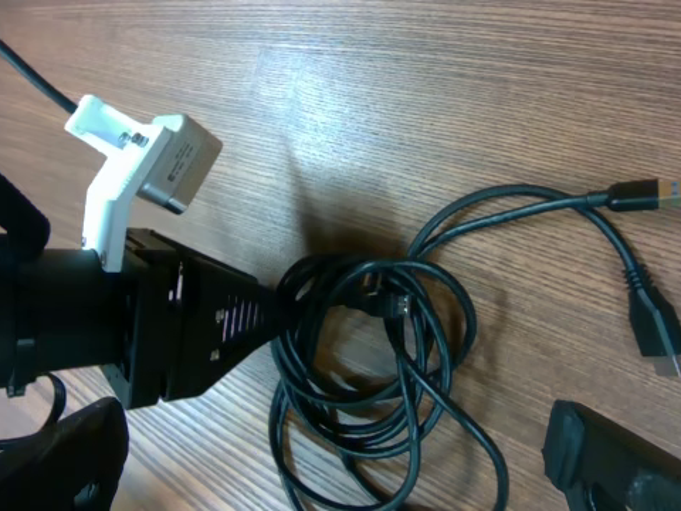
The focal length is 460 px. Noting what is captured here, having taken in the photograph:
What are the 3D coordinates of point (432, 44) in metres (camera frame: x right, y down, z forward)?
(0.054, -0.123, 0.268)

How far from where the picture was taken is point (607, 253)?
0.226 metres

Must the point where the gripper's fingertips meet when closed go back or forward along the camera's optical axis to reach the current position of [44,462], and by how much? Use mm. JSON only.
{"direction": "back", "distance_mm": 25}

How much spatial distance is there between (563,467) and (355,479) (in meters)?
0.214

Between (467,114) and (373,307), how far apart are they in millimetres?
121

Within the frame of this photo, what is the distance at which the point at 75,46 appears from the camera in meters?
0.416

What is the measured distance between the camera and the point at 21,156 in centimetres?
44.9

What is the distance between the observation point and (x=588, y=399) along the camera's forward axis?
0.228m

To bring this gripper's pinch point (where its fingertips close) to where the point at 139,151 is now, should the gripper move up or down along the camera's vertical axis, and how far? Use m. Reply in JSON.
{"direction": "up", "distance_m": 0.081}

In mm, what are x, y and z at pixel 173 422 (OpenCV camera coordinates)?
(-128, 128, 353)

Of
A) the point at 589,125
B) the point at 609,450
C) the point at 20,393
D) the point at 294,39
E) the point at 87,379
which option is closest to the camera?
the point at 609,450

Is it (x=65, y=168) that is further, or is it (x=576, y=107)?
(x=65, y=168)

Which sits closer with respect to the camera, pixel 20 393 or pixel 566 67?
pixel 20 393

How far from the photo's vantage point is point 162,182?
210mm

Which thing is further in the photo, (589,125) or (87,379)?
(87,379)

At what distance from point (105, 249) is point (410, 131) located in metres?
0.176

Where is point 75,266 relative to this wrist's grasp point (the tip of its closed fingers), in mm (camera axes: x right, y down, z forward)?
(-116, -30, 105)

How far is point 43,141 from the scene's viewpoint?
43.4cm

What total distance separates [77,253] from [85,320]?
32 millimetres

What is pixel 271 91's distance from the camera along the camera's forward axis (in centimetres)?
31.8

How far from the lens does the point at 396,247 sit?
0.275 meters

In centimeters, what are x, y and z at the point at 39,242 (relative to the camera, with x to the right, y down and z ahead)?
(-12.4, -0.5, 18.8)

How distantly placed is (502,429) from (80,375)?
0.354 metres

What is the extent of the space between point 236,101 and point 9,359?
221 millimetres

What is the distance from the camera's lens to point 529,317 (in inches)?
9.50

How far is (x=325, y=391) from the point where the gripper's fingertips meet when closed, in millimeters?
188

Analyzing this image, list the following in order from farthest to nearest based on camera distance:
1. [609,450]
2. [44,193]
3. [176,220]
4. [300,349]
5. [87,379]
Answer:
[44,193]
[87,379]
[176,220]
[300,349]
[609,450]
